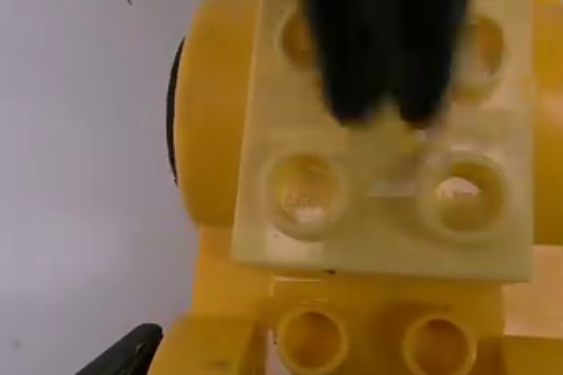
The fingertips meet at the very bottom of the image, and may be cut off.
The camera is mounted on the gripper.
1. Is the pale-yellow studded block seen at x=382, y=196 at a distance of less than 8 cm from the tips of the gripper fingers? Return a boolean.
true
